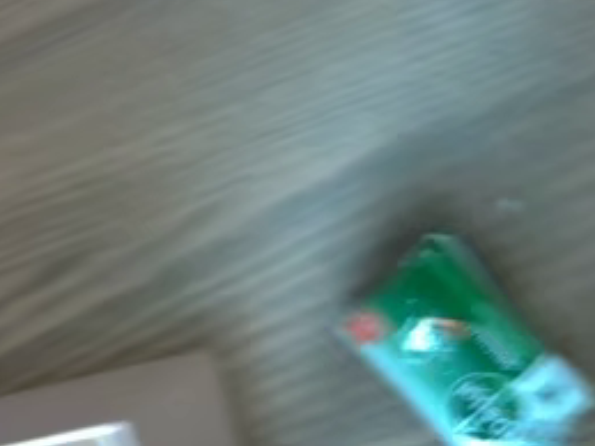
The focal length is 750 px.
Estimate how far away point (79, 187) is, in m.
0.315
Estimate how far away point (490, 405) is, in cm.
28.5
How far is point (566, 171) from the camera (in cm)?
30.0
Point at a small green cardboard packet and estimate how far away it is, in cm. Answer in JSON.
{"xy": [435, 332], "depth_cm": 28.3}
